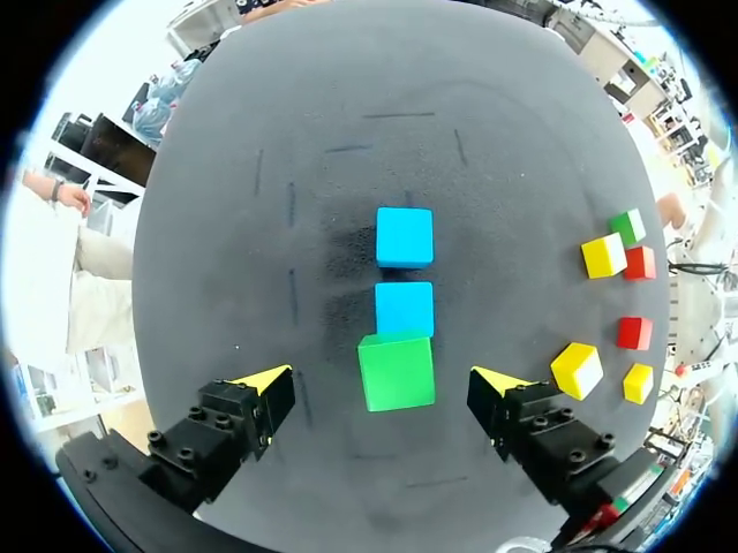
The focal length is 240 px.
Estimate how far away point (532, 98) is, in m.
0.168
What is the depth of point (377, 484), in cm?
14.4
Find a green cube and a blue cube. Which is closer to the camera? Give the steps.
Green cube: at (396, 360), depth ≈ 9.6 cm
Blue cube: at (404, 227), depth ≈ 12.8 cm
Comparison: 9.6 < 12.8
Closer to the camera: green cube
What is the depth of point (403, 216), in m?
0.129
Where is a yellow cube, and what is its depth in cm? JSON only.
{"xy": [578, 368], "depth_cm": 11.9}
